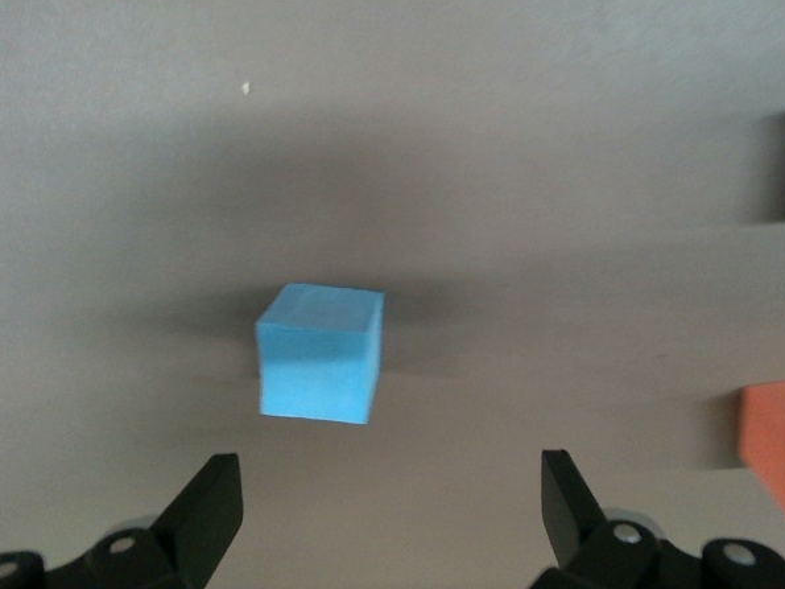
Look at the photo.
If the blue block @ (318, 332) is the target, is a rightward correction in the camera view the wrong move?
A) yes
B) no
A
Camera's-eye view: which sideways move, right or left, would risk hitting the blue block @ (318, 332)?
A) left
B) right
A
